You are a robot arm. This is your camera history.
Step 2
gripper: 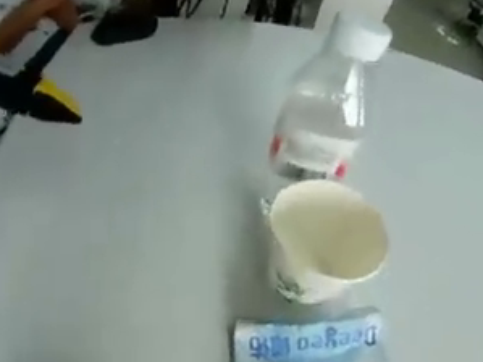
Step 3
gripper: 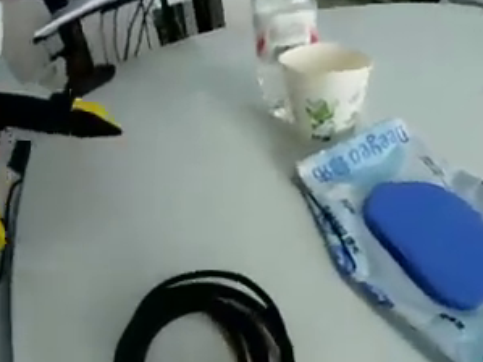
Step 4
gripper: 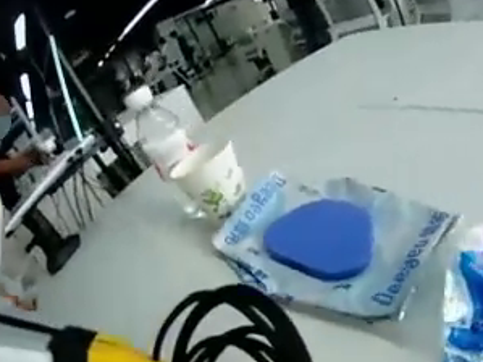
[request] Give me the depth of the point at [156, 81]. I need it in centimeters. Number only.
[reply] 528.8
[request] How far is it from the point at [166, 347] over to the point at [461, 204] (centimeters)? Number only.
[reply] 28.0
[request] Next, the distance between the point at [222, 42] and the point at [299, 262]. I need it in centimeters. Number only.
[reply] 550.0
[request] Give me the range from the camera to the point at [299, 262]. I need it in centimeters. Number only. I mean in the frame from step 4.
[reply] 25.7
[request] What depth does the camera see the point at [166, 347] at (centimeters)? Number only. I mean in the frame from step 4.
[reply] 26.7
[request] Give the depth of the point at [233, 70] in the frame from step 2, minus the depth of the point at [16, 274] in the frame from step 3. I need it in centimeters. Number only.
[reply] 17.2
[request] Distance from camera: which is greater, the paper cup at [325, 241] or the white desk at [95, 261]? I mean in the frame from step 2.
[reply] white desk
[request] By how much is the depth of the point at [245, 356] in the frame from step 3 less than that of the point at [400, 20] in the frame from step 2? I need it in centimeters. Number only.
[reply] 273.4
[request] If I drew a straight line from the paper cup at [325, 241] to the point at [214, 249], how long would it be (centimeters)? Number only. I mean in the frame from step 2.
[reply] 10.3
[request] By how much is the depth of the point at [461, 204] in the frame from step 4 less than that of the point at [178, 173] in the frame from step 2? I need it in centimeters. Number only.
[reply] 7.4
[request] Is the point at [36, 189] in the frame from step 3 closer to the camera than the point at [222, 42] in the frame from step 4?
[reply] Yes
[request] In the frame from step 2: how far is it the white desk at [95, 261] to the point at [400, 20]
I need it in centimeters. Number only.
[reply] 356.9
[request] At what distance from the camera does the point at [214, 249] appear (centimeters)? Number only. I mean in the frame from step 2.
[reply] 26.1
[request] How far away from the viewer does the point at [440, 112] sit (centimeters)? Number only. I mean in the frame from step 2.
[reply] 44.9
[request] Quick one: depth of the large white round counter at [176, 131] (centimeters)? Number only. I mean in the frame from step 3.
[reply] 35.8
